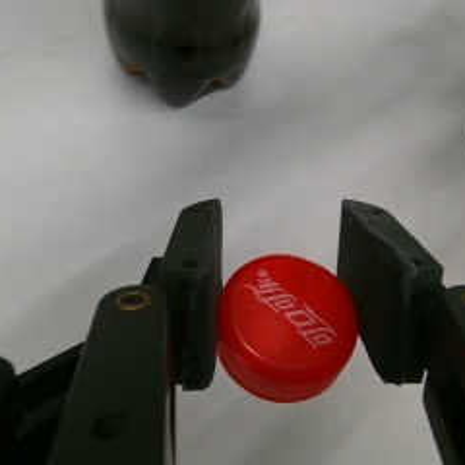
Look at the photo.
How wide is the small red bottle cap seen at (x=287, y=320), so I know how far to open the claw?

2.7 cm.

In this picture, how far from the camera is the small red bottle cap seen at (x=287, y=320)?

7.9 cm.

